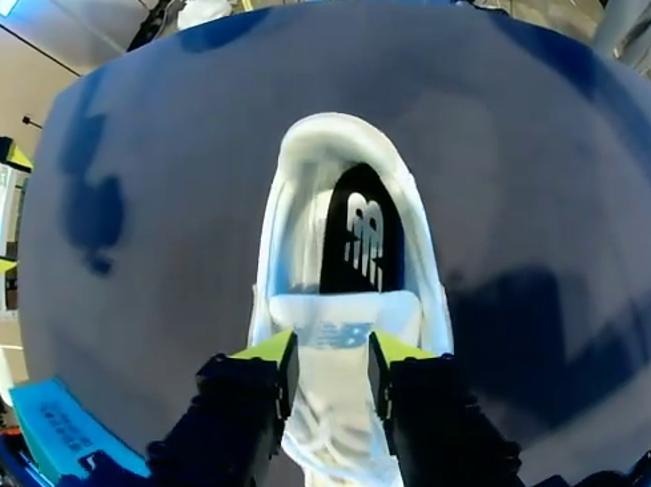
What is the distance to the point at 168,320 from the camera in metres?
0.25

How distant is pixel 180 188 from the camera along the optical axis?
261mm

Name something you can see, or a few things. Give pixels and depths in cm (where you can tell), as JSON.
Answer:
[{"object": "counter", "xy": [550, 205], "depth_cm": 18.5}, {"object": "shoe", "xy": [310, 184]}, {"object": "tongue", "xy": [334, 321]}]

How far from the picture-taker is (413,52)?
0.22m

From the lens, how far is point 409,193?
117mm

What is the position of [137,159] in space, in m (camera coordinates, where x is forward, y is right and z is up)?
(0.283, -0.236, 0.101)

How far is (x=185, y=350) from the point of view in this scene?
0.808ft

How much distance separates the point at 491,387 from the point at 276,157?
0.28 meters

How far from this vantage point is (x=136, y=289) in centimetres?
26.7

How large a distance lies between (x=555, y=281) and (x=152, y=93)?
50.7 cm

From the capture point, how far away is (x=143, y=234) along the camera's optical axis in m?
0.27

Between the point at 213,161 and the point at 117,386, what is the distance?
1.082 ft

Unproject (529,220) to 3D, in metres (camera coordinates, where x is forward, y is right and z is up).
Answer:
(0.189, 0.169, 0.017)

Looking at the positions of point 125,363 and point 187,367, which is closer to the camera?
point 187,367

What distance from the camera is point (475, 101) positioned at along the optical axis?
205 millimetres

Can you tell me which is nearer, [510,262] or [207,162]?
[510,262]

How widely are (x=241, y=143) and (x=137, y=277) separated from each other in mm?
191

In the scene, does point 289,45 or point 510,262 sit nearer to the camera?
point 510,262
